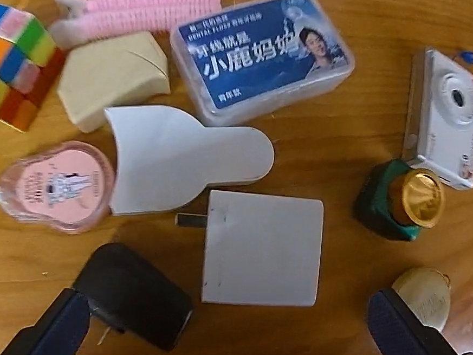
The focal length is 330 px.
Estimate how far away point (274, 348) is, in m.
0.183
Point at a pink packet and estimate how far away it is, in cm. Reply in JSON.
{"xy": [57, 186], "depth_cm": 16.2}
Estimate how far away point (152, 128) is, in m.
0.163
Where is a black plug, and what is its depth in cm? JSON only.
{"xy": [134, 302], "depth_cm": 15.6}
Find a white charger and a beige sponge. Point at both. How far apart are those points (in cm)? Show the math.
White charger: pixel (262, 248), depth ≈ 15.7 cm
Beige sponge: pixel (112, 81), depth ≈ 16.1 cm
Gap in the image plane ≈ 11.5 cm
Depth gap = 16.1 - 15.7 = 0.4 cm
Straight-line distance = √(gap in the image plane² + depth gap²) = √(11.5² + 0.4²) = 11.5 cm
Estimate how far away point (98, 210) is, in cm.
16.4
